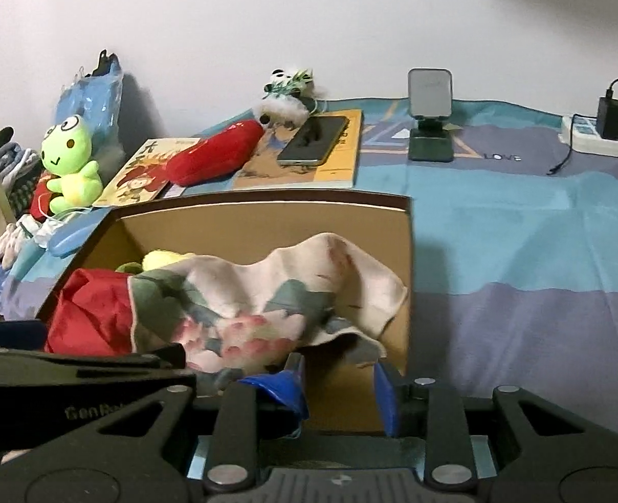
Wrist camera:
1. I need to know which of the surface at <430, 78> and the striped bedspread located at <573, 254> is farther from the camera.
the surface at <430, 78>
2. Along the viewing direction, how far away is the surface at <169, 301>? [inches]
10.4in
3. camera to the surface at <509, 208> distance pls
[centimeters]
41.5cm
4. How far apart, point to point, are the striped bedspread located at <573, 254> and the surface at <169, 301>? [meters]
0.402m
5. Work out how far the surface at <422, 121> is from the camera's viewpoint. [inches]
22.7in
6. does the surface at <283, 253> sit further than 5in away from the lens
yes
